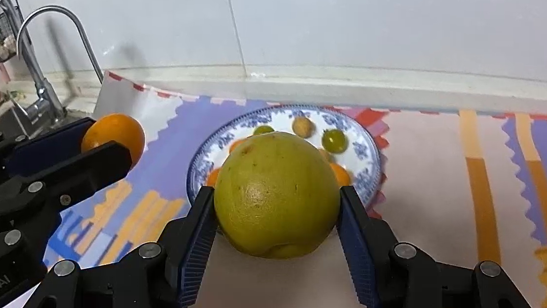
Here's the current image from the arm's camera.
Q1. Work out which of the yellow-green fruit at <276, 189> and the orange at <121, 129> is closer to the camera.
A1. yellow-green fruit

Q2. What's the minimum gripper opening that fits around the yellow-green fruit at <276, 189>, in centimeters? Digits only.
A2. 4.4

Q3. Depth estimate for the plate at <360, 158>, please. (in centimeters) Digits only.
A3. 32.1

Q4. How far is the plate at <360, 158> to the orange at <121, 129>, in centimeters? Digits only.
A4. 25.5

